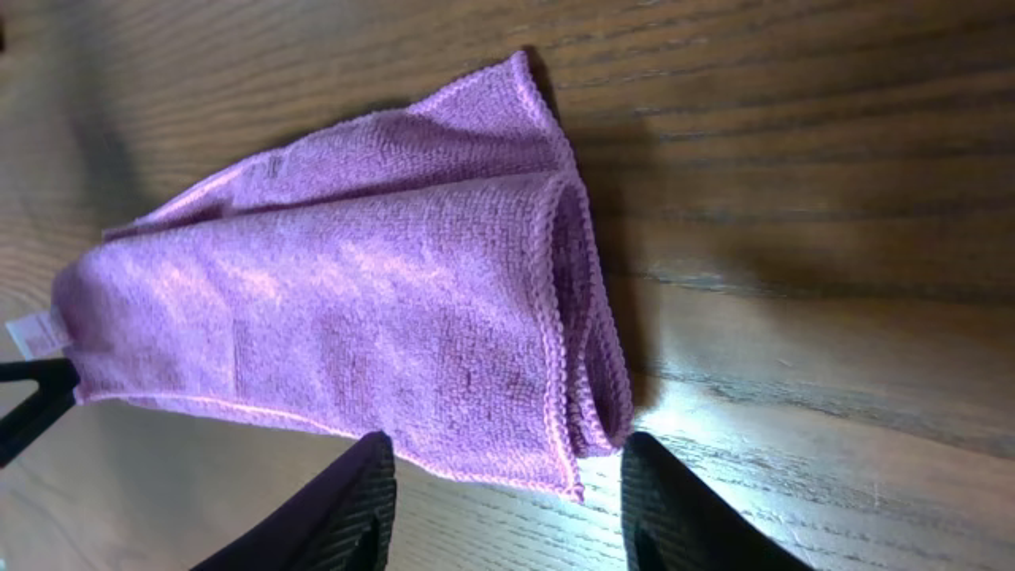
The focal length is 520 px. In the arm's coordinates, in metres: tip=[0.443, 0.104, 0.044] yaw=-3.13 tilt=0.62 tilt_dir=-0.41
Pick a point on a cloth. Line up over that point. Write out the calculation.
Cloth: pixel (354, 292)
Spot straight below the gripper: (574, 411)
Error right in the image ~ -0.078 m
Error up in the image ~ 0.019 m
Image right, in the arm's axes = (cos(yaw), sin(yaw)) = (cos(-3.13), sin(-3.13)) = (-1.000, -0.012)
Image up, in the arm's axes = (-sin(yaw), cos(yaw)) = (0.012, -1.000)
Move = error right * image right + error up * image up = -0.078 * (-1.000, -0.012) + 0.019 * (0.012, -1.000) = (0.078, -0.018) m
Target = tip + move = (0.443, 0.104) + (0.078, -0.018) = (0.521, 0.086) m
Distance to move = sqrt(0.078**2 + (-0.018)**2) = 0.080 m
Lined up before the move (within 0.02 m)? 0.080 >= 0.02, so no
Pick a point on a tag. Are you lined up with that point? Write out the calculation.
Tag: pixel (34, 341)
Spot straight below the gripper: (574, 411)
Error right in the image ~ -0.336 m
Error up in the image ~ -0.038 m, ignoring height (the point only appears above the landing spot because of the viewpoint)
Image right, in the arm's axes = (cos(yaw), sin(yaw)) = (cos(-3.13), sin(-3.13)) = (-1.000, -0.012)
Image up, in the arm's axes = (-sin(yaw), cos(yaw)) = (0.012, -1.000)
Move = error right * image right + error up * image up = -0.336 * (-1.000, -0.012) + (-0.038) * (0.012, -1.000) = (0.336, 0.042) m
Target = tip + move = (0.443, 0.104) + (0.336, 0.042) = (0.779, 0.146) m
Distance to move = sqrt(0.336**2 + 0.042**2) = 0.339 m
Lined up (within 0.02 m)? 0.339 >= 0.02, so no
